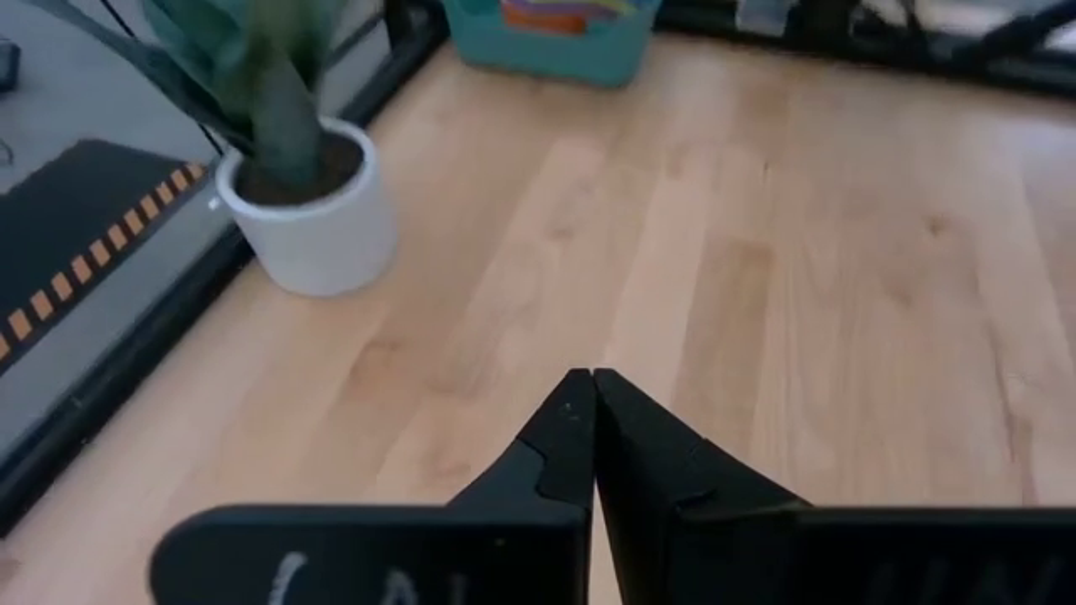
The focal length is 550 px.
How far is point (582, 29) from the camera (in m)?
0.492
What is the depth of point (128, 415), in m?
0.311
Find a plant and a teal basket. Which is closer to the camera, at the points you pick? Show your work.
Plant: pixel (232, 66), depth ≈ 24.5 cm
Teal basket: pixel (596, 57), depth ≈ 48.9 cm
Depths: 24.5 < 48.9
Closer to the camera: plant
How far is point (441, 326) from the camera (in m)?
0.351
